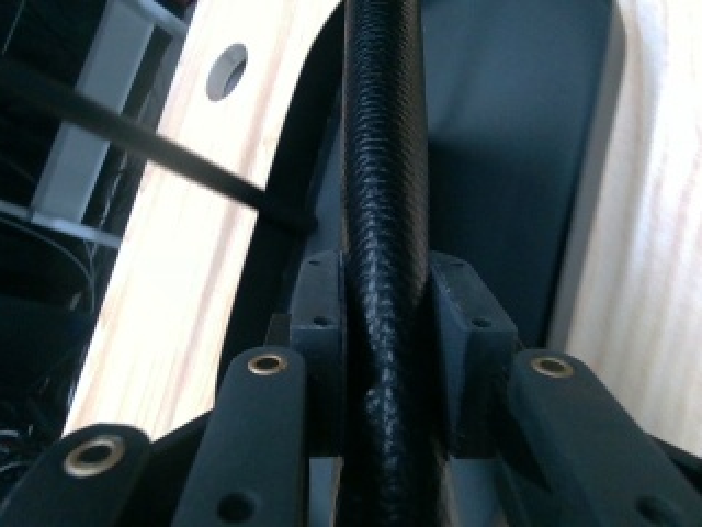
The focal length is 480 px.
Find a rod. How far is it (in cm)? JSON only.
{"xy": [380, 165], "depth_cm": 10.6}
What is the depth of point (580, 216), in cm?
18.1
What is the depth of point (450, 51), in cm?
24.1
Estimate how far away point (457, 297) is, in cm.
8.5
